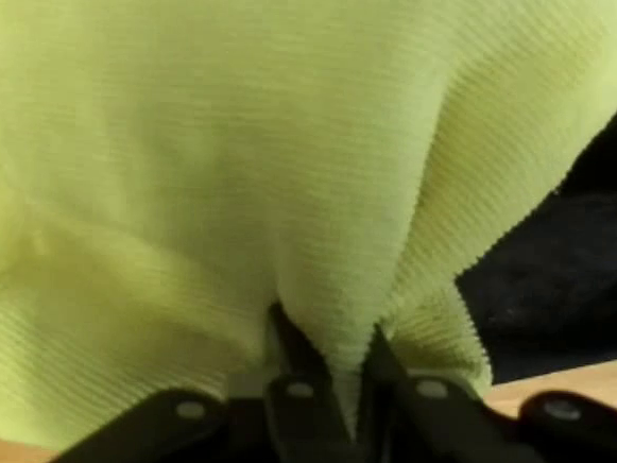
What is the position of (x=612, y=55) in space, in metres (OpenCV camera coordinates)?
(0.052, -0.031, 0.149)

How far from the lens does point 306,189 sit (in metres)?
0.14

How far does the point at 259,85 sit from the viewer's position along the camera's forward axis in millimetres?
146

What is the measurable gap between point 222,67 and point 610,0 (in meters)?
0.07

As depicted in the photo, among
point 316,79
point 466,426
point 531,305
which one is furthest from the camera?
point 531,305

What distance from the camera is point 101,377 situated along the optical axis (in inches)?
6.52

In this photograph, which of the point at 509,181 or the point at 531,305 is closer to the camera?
the point at 509,181

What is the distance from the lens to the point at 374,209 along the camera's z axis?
140 millimetres

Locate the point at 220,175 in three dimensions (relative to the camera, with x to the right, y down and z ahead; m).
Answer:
(-0.018, -0.011, 0.156)

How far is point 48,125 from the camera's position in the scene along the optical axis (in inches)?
6.69

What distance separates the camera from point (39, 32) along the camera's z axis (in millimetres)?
164

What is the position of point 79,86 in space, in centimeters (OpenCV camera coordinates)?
(-5.0, -3.2, 16.4)

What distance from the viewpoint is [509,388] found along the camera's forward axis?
11.77 inches

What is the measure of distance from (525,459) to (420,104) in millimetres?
61

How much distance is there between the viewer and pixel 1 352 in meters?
0.17

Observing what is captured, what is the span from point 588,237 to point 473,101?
0.460 feet

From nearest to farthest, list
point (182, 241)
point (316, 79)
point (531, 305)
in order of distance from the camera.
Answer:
point (316, 79) → point (182, 241) → point (531, 305)

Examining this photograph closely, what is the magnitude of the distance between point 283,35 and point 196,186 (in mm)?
36

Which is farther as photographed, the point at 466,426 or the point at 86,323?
the point at 86,323

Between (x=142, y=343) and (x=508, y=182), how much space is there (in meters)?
0.08

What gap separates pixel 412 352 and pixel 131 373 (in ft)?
0.20

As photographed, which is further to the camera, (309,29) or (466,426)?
(309,29)

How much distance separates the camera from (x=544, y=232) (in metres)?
0.27
